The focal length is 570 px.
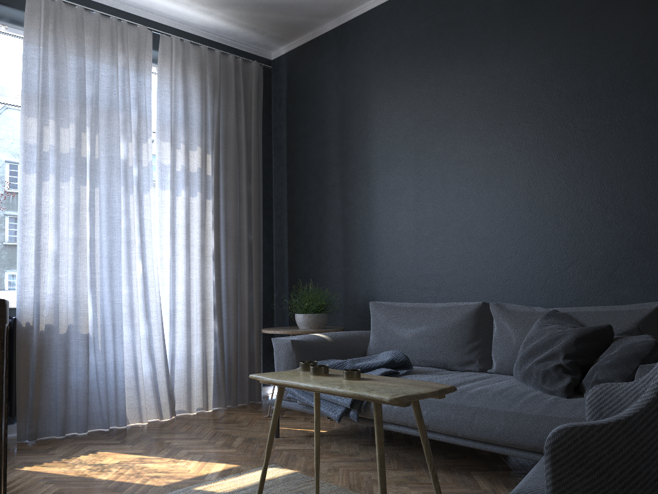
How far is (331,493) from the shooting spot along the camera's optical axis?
2.43 metres

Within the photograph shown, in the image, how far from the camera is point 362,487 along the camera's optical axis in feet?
8.23

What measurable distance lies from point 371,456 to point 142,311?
191 cm

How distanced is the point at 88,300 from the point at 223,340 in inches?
41.2

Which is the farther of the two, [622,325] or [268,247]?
[268,247]

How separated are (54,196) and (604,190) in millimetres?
3229

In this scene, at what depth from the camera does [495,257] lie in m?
3.39

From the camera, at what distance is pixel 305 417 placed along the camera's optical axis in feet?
13.0

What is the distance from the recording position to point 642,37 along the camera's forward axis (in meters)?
2.83

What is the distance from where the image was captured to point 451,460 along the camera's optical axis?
288cm

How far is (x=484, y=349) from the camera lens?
3098mm

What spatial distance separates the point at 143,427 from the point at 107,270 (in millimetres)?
1060

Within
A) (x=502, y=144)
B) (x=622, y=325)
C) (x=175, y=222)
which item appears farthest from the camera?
(x=175, y=222)

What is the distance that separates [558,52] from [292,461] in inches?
103

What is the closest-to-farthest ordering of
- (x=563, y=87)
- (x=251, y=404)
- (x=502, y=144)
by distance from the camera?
1. (x=563, y=87)
2. (x=502, y=144)
3. (x=251, y=404)

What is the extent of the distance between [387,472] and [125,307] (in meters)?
2.11

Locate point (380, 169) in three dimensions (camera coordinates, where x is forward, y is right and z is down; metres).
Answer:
(4.09, 0.37, -0.62)

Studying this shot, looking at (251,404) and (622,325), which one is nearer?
(622,325)

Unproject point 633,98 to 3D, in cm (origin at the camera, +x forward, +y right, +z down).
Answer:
(285, 153, -79)

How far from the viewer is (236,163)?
4508 mm

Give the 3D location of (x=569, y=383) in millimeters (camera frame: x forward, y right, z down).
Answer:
(2298, 968, 511)

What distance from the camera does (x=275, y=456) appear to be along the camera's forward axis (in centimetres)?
301

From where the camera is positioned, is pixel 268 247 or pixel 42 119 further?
pixel 268 247
